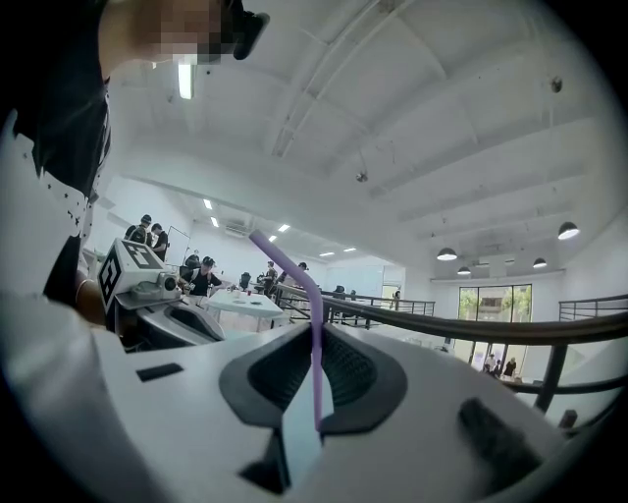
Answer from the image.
sensor-to-point at 395,226 distance: 460 cm.
the point at 311,241 minus the point at 202,331 depth: 582 cm.
the point at 268,230 distance from the point at 393,238: 473 cm.
the point at 329,141 vs the point at 393,238 farther: The point at 393,238.
nearer item, the point at 268,230 vs the point at 327,135: The point at 327,135.
